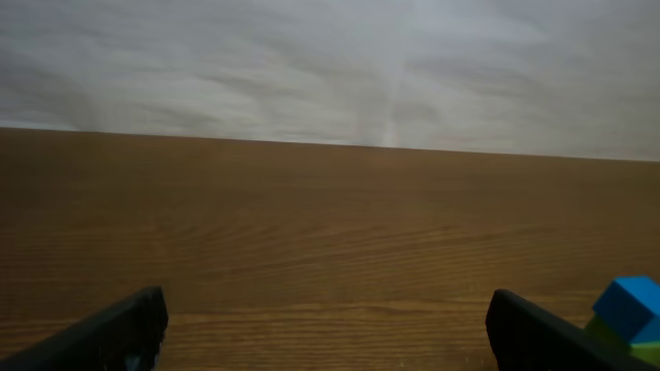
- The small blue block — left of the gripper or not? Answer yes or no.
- no
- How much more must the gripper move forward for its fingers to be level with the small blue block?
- It's 9.2 cm.
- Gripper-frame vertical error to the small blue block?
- Nudge it 9.5 cm down.
